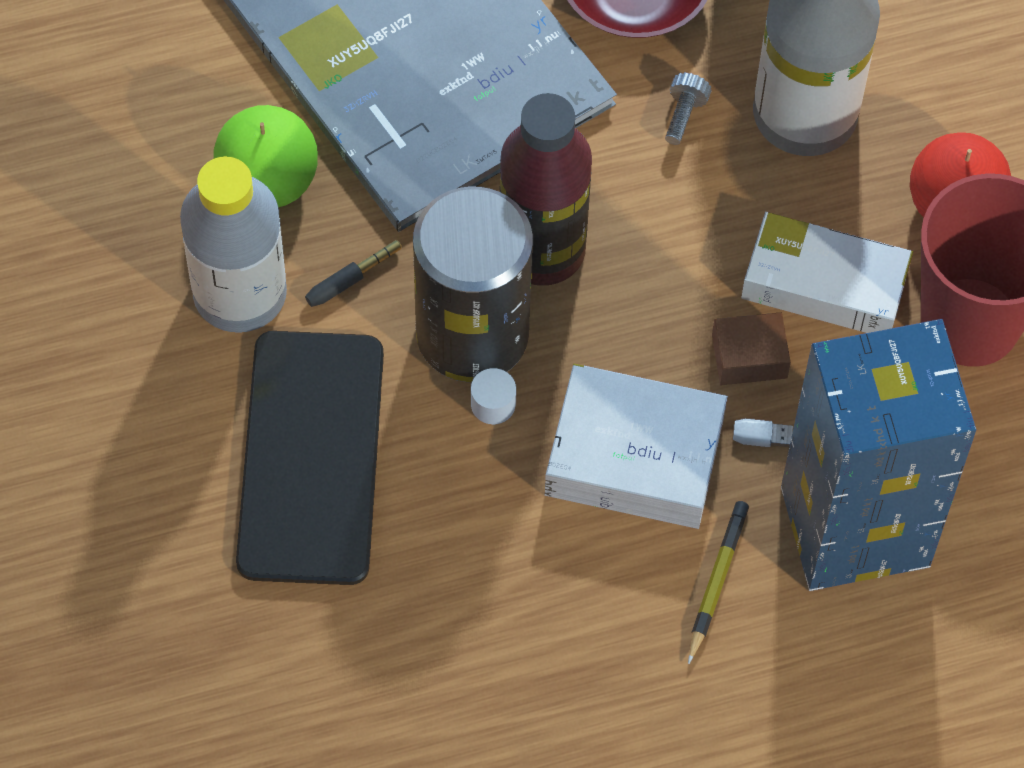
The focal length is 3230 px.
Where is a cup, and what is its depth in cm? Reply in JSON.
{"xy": [978, 264], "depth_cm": 189.0}
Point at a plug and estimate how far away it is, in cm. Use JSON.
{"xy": [348, 276], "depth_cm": 189.1}
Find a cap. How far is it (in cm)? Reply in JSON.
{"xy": [493, 396], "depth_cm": 184.7}
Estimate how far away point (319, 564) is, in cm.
181.4
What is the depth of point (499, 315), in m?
1.801
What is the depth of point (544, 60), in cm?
195.6
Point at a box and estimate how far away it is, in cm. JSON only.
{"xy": [635, 446], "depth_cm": 182.4}
